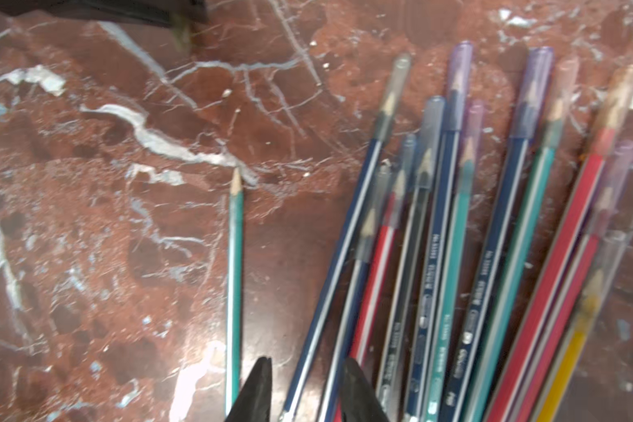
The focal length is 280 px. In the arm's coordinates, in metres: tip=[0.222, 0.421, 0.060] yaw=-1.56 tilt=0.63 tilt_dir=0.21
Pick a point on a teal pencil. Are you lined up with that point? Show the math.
Teal pencil: at (237, 195)
Spot straight below the gripper: (318, 336)
Gap right in the picture ≈ -0.046 m
Gap up in the picture ≈ 0.068 m
Picture right, in the arm's axes = (cos(yaw), sin(yaw)) = (cos(-1.56), sin(-1.56)) = (0.011, -1.000)
Picture up, in the arm's axes = (-sin(yaw), cos(yaw)) = (1.000, 0.011)
Move = gap right · picture right + gap up · picture up = -0.046 · (0.011, -1.000) + 0.068 · (1.000, 0.011) = (0.067, 0.047) m
Goal = tip + move = (0.222, 0.421) + (0.067, 0.047) = (0.289, 0.468) m
Length of the move = √(0.067² + 0.047²) = 0.082 m
Lined up (within 0.02 m)? 0.082 ≥ 0.02, so no
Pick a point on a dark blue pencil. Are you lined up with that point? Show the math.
Dark blue pencil: at (540, 55)
Spot straight below the gripper: (318, 336)
Gap right in the picture ≈ 0.112 m
Gap up in the picture ≈ 0.131 m
Picture right, in the arm's axes = (cos(yaw), sin(yaw)) = (cos(-1.56), sin(-1.56)) = (0.011, -1.000)
Picture up, in the arm's axes = (-sin(yaw), cos(yaw)) = (1.000, 0.011)
Move = gap right · picture right + gap up · picture up = 0.112 · (0.011, -1.000) + 0.131 · (1.000, 0.011) = (0.132, -0.111) m
Goal = tip + move = (0.222, 0.421) + (0.132, -0.111) = (0.354, 0.310) m
Length of the move = √(0.132² + (-0.111)²) = 0.172 m
Lined up (within 0.02 m)? 0.172 ≥ 0.02, so no
